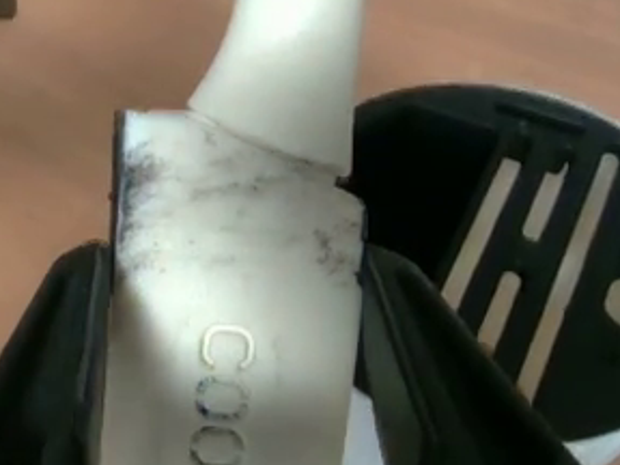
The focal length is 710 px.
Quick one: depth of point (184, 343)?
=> The camera is 11.5 cm from point (184, 343).
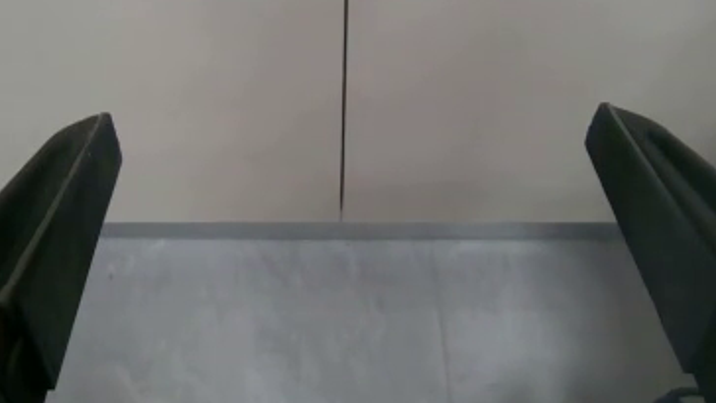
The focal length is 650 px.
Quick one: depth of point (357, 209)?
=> The camera is 78.1 cm from point (357, 209).
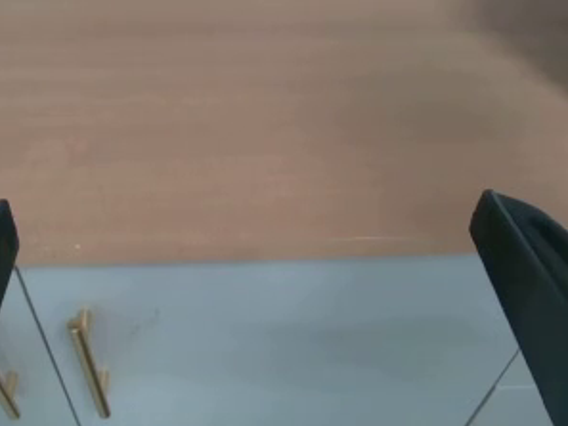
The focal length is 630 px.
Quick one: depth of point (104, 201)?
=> The camera is 41.0 cm from point (104, 201).
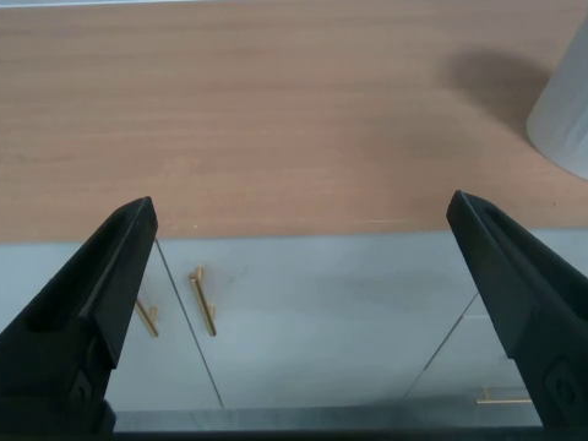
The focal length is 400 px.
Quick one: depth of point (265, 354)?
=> The camera is 71.6 cm from point (265, 354).
